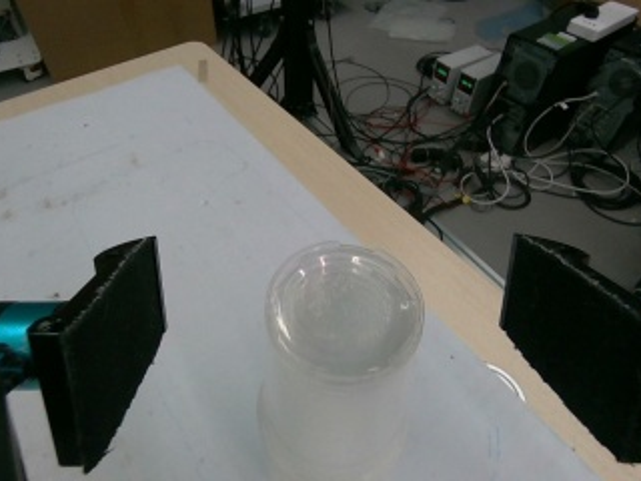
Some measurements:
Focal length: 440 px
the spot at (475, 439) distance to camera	289 mm.
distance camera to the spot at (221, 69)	627 mm.
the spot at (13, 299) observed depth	341 mm.
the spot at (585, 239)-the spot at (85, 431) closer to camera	The spot at (85, 431).
